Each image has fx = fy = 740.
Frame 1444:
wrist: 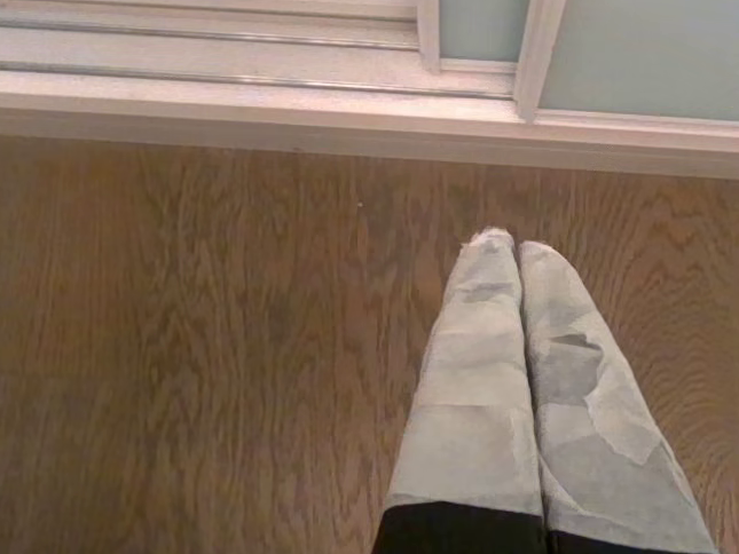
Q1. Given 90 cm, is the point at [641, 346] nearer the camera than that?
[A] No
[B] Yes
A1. [B] Yes

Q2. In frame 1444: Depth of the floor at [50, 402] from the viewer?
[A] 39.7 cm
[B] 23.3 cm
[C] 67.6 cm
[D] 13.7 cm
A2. [C] 67.6 cm

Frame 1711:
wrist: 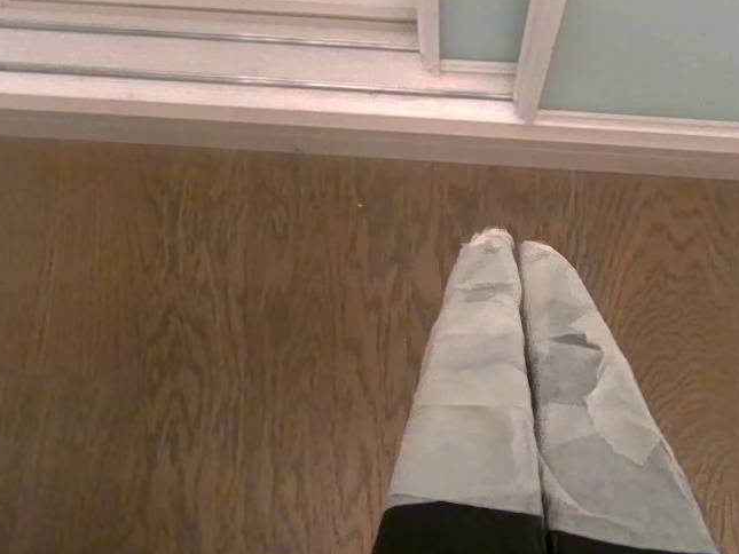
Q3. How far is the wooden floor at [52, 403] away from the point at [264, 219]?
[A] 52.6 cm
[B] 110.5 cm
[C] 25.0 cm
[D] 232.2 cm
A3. [C] 25.0 cm

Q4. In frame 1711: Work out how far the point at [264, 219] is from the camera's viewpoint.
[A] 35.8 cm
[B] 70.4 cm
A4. [B] 70.4 cm

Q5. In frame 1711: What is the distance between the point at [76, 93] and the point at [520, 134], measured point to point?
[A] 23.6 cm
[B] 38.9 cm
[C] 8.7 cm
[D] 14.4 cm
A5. [B] 38.9 cm

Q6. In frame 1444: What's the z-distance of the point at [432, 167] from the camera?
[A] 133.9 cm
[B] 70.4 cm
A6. [B] 70.4 cm

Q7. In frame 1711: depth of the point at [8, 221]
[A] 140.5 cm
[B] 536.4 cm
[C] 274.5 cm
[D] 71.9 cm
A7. [D] 71.9 cm

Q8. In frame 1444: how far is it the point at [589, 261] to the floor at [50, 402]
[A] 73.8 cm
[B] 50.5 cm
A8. [B] 50.5 cm

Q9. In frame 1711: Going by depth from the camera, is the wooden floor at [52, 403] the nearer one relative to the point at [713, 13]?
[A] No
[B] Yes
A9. [A] No

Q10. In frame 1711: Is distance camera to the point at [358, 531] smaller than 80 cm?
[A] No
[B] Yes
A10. [B] Yes

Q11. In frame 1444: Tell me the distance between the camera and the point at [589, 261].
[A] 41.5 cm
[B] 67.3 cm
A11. [B] 67.3 cm

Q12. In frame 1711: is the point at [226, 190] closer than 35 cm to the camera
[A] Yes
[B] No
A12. [B] No

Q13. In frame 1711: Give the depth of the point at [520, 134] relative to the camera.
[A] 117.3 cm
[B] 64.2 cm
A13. [B] 64.2 cm

